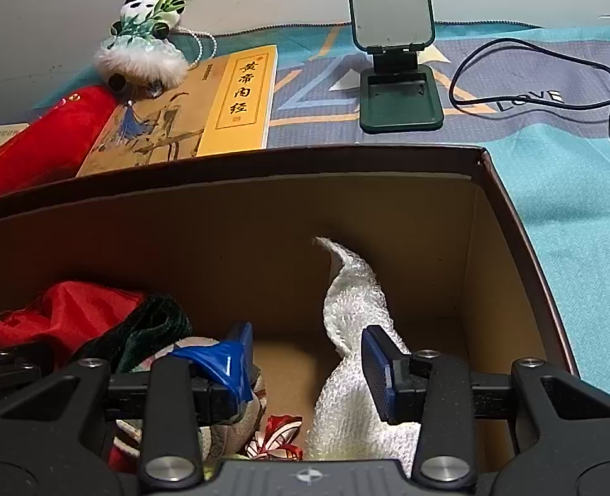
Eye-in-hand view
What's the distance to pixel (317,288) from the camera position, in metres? Roughly 0.231 metres.
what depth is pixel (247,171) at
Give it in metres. Roughly 0.195 metres.
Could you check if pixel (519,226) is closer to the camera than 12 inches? Yes.
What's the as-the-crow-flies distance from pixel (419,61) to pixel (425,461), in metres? Roughly 0.438 metres.
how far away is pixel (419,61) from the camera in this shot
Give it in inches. Roughly 16.9 inches.
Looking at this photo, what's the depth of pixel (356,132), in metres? Roughly 0.374 metres.
